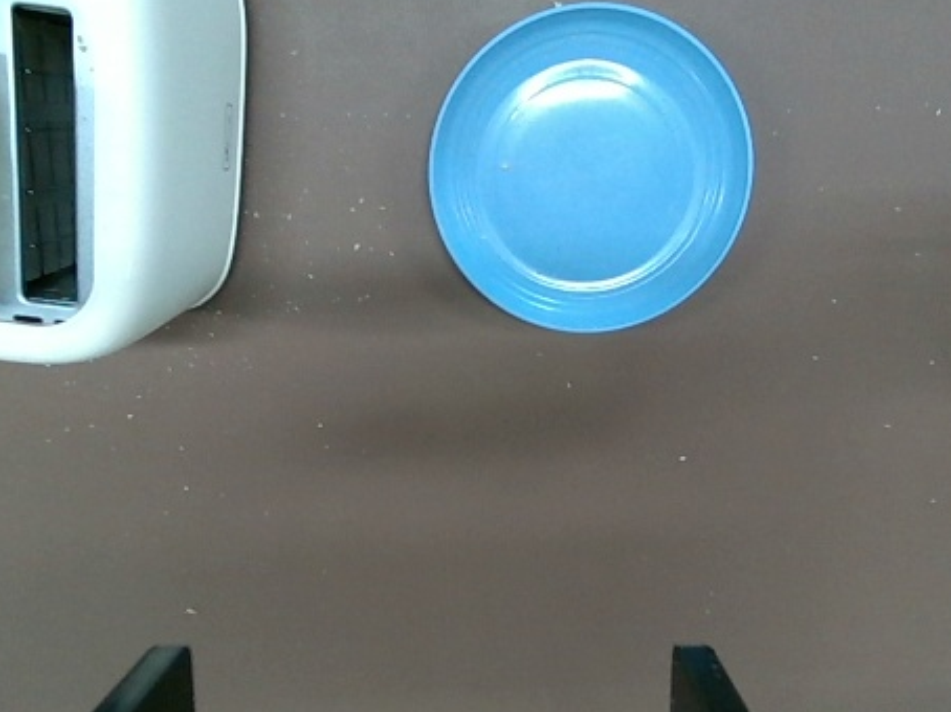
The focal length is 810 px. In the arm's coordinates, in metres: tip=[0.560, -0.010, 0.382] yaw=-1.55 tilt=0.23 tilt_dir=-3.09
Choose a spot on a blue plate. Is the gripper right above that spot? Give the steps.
Blue plate: at (593, 158)
Where the gripper would land: (464, 276)
Gap right in the picture ≈ 0.082 m
Gap up in the picture ≈ 0.070 m
Picture right, in the arm's axes = (cos(yaw), sin(yaw)) = (cos(-1.55), sin(-1.55)) = (0.021, -1.000)
Picture up, in the arm's axes = (-sin(yaw), cos(yaw)) = (1.000, 0.021)
Move = gap right × picture right + gap up × picture up = 0.082 × (0.021, -1.000) + 0.070 × (1.000, 0.021) = (0.072, -0.081) m
Goal = tip + move = (0.560, -0.010) + (0.072, -0.081) = (0.632, -0.091) m
Length of the move = √(0.072² + (-0.081)²) = 0.108 m
Lined up (within 0.02 m)? 0.108 ≥ 0.02, so no
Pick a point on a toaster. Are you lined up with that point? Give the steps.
Toaster: at (99, 11)
Where the gripper would land: (464, 276)
Gap right in the picture ≈ -0.148 m
Gap up in the picture ≈ 0.147 m
Picture right, in the arm's axes = (cos(yaw), sin(yaw)) = (cos(-1.55), sin(-1.55)) = (0.021, -1.000)
Picture up, in the arm's axes = (-sin(yaw), cos(yaw)) = (1.000, 0.021)
Move = gap right × picture right + gap up × picture up = -0.148 × (0.021, -1.000) + 0.147 × (1.000, 0.021) = (0.144, 0.151) m
Goal = tip + move = (0.560, -0.010) + (0.144, 0.151) = (0.704, 0.141) m
Length of the move = √(0.144² + 0.151²) = 0.209 m
Lined up (within 0.02 m)? 0.209 ≥ 0.02, so no
